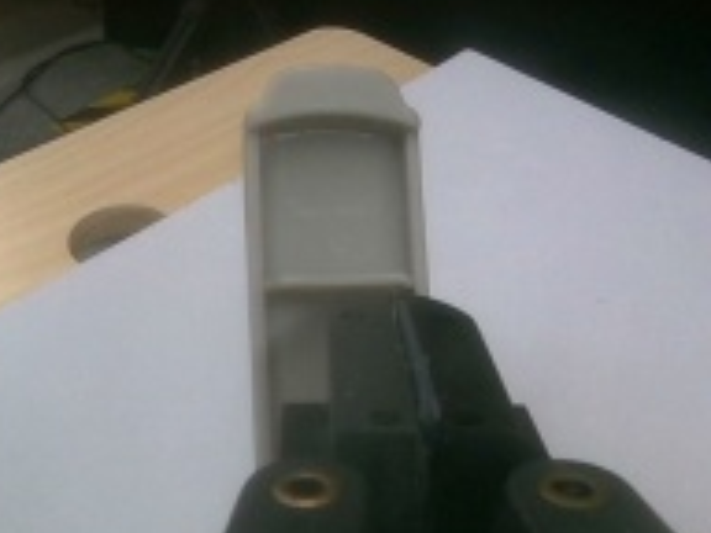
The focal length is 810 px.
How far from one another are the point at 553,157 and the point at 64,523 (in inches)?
11.77

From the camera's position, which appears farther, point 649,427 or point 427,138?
point 427,138

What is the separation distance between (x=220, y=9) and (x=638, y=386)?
3.828ft

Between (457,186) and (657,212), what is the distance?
0.324 feet

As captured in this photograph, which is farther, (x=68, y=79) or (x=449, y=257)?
(x=68, y=79)

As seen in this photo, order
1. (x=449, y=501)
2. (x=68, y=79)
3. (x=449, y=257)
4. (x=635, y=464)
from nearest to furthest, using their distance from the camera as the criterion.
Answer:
1. (x=449, y=501)
2. (x=635, y=464)
3. (x=449, y=257)
4. (x=68, y=79)

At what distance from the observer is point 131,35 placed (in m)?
1.738

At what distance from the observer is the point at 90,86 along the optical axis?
67.16 inches

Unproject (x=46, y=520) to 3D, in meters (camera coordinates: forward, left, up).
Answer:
(0.234, 0.093, -0.076)

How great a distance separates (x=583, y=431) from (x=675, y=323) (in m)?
0.080

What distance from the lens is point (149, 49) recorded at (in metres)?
1.741

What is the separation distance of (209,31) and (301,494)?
1.385 metres

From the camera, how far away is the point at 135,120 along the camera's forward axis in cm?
44.1

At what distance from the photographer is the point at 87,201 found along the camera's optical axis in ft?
1.259

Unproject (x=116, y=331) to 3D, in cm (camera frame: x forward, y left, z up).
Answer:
(29.5, 8.9, -2.4)

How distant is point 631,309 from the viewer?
343mm

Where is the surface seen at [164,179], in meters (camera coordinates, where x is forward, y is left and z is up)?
(0.403, 0.096, 0.044)

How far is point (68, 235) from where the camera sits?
36.4cm

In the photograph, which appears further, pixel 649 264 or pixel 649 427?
pixel 649 264

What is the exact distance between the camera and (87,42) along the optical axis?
1.825 m

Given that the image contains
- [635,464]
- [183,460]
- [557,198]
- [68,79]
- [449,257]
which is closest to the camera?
[183,460]

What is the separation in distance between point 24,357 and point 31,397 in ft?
0.062

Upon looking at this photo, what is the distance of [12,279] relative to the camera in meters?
0.339
